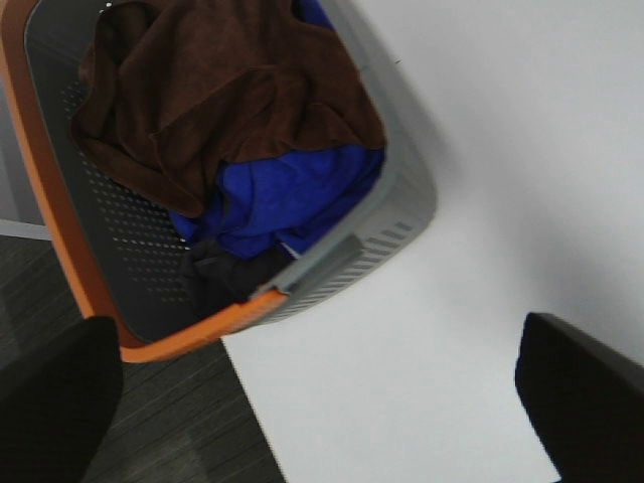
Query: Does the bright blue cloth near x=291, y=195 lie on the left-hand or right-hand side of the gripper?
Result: left
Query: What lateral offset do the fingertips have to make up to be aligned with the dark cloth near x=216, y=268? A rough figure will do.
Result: 91mm left
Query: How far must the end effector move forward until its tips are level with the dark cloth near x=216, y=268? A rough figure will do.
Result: 312mm
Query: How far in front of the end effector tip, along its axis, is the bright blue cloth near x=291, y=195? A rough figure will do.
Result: 309mm
